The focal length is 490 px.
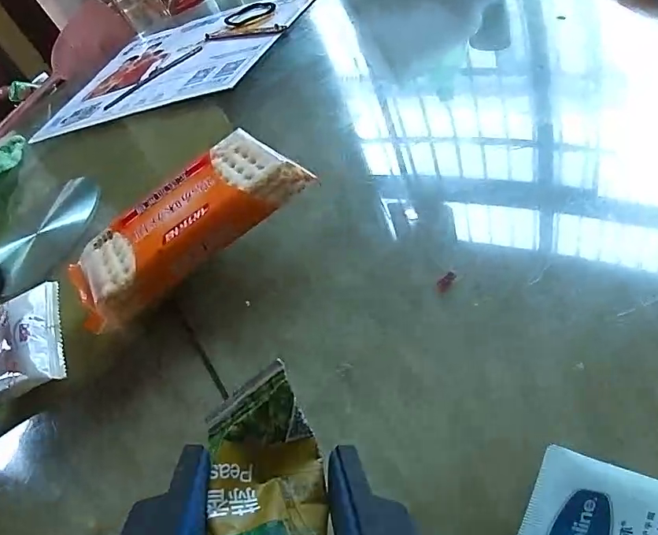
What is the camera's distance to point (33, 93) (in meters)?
0.643

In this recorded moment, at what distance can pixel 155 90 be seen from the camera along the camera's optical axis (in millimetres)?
407

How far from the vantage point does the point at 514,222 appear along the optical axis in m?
0.202

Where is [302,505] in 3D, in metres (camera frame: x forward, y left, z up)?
(0.103, 0.005, -0.055)

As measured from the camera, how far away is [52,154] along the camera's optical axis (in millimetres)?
424

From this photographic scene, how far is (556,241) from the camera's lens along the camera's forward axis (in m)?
0.189

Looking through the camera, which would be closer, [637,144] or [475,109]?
[637,144]

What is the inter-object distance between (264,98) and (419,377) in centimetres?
23.4

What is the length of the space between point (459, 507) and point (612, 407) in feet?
0.206

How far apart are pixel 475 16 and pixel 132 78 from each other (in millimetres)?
350

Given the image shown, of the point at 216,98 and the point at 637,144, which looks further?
the point at 216,98

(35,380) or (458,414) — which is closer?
(458,414)

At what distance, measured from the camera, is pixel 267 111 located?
0.314 metres

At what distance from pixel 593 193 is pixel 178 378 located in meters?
0.210

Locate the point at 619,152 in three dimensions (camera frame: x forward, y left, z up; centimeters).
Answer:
(20.4, -14.4, 6.1)

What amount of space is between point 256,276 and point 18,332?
0.129 meters

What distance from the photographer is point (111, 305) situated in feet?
0.658

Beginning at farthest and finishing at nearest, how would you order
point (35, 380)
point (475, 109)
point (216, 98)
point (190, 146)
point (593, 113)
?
point (216, 98) > point (190, 146) > point (475, 109) > point (593, 113) > point (35, 380)

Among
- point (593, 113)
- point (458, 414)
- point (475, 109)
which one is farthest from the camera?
point (475, 109)

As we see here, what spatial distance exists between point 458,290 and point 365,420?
2.53 inches

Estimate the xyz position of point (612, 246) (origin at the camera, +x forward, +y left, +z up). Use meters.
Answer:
(0.177, -0.118, 0.013)

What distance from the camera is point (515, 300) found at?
180 millimetres

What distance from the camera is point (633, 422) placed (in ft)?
0.434
